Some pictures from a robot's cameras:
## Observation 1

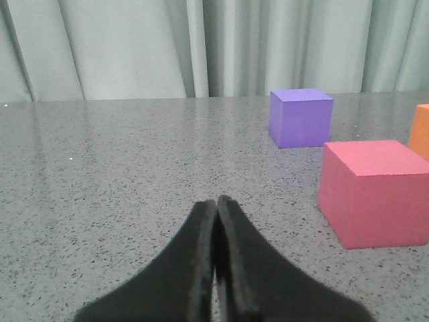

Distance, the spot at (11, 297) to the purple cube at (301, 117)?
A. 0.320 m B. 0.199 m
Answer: A
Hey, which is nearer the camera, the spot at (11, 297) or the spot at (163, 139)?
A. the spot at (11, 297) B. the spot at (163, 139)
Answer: A
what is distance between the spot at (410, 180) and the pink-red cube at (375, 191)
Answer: 0.023 m
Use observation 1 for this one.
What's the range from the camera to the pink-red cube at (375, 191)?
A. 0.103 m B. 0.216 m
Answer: B
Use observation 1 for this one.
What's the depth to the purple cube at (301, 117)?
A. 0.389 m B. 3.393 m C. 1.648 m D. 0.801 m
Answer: A
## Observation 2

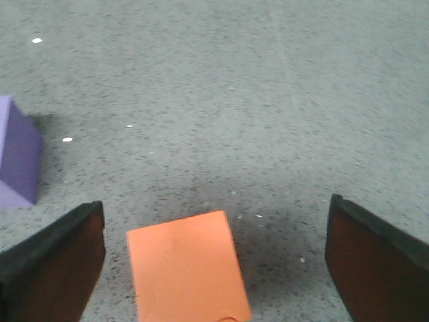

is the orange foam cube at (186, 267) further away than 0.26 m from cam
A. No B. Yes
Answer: A
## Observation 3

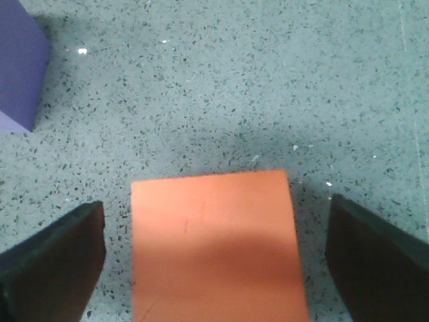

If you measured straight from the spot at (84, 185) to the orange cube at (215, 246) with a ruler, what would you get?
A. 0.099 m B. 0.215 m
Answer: A
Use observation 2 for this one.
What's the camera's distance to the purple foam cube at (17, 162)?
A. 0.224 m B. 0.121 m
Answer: A
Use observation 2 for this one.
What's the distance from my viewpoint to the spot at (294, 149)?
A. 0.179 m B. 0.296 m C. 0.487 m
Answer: B
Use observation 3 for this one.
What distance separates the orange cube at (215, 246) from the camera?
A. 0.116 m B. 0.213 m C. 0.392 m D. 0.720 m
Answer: A
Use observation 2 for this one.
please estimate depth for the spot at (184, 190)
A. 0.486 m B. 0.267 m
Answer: B
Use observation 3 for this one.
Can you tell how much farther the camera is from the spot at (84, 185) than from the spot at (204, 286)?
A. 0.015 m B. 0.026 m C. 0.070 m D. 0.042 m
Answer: C
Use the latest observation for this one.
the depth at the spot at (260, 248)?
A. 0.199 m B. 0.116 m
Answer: B
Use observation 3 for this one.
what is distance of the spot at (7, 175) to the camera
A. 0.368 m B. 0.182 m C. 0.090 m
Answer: B
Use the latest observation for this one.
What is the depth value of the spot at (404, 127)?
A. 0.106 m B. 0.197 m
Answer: B
